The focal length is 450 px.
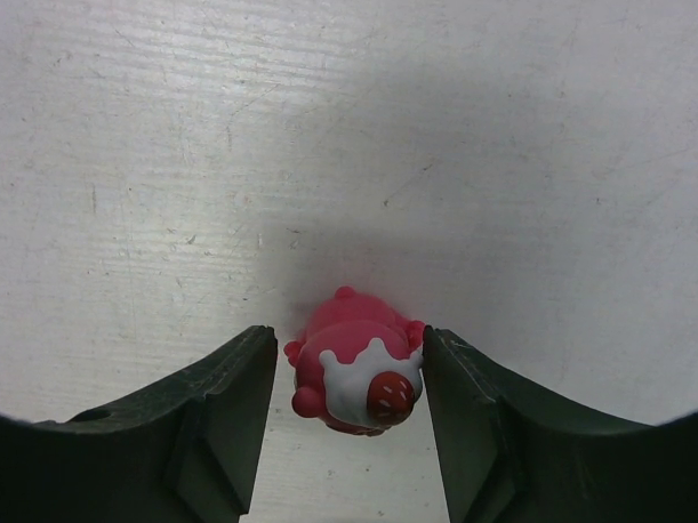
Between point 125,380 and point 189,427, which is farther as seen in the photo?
point 125,380

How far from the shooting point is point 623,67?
149 mm

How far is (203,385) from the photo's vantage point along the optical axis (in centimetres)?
9.4

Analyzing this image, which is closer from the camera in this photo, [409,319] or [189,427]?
[189,427]

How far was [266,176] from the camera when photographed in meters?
0.16

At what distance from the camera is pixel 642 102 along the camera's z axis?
15.2 centimetres

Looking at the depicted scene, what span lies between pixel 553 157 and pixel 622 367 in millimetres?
93

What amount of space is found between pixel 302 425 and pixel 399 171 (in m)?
0.11

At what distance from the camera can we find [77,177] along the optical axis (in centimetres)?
15.6

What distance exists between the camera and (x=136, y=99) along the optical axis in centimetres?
14.9

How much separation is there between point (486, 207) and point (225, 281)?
100 mm

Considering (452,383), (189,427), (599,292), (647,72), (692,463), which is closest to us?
(692,463)

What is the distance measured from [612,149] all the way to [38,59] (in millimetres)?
196

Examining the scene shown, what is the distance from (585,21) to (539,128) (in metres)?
0.04

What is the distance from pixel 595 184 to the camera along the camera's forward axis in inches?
6.30

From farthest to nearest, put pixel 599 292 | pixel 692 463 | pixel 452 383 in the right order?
pixel 599 292
pixel 452 383
pixel 692 463

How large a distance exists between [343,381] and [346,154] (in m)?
0.08

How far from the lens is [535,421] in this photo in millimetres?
69

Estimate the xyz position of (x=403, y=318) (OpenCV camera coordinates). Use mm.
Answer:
(21, 22, 172)

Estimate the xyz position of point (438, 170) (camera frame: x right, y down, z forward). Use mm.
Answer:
(31, -32, 158)

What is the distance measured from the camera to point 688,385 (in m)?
0.19

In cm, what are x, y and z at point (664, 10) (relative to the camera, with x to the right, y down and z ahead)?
(10.2, -8.1, 14.4)
